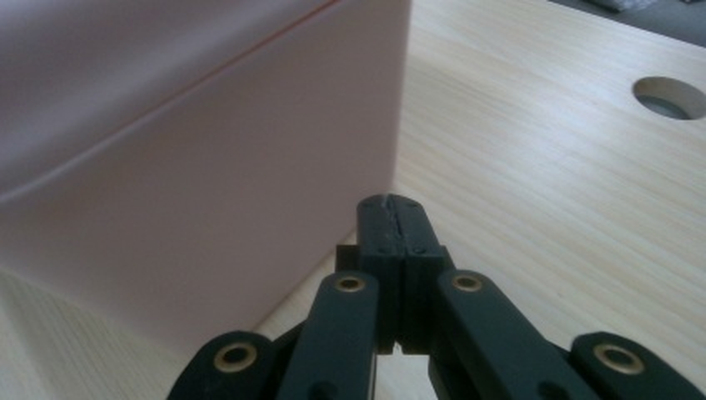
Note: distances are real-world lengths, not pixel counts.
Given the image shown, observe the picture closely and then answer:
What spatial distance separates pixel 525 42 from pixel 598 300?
0.736 feet

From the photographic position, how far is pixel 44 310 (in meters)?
0.187

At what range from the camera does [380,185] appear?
19.4cm

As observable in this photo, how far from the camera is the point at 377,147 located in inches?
6.70

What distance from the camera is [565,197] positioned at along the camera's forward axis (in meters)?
0.213

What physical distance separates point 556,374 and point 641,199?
21.3cm

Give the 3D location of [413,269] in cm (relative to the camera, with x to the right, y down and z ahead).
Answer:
(1.4, 1.5, 8.0)

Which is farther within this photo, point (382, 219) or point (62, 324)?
point (62, 324)

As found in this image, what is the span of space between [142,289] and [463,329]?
78 mm

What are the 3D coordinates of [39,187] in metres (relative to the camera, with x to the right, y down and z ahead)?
(-0.055, -0.002, 0.063)

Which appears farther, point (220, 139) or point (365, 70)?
point (365, 70)

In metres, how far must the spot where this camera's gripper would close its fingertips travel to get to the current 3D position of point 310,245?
0.071

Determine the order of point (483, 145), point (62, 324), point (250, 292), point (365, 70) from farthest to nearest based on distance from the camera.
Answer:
point (483, 145)
point (62, 324)
point (250, 292)
point (365, 70)

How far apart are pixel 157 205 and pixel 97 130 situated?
0.070 ft

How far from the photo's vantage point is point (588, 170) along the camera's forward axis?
22.3 cm

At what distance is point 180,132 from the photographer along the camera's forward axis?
3.01 inches

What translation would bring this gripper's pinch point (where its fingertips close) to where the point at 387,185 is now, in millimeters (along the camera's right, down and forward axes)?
(10, -14, 87)

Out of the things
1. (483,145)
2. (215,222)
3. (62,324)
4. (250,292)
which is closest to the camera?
(215,222)

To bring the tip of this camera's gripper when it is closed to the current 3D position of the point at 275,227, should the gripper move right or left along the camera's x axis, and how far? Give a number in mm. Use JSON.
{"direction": "left", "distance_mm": 38}

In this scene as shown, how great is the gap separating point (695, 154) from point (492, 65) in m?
0.144

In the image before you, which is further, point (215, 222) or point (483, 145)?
point (483, 145)

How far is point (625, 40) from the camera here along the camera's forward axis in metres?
0.300

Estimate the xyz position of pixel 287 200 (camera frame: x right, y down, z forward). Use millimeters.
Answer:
(-24, 0, 132)

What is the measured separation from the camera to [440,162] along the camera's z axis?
0.233 meters

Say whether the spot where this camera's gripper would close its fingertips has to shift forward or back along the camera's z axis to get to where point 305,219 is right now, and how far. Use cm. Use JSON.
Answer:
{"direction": "forward", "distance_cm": 4.8}

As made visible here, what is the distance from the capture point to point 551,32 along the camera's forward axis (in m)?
0.311

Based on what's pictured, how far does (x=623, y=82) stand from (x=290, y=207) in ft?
0.911
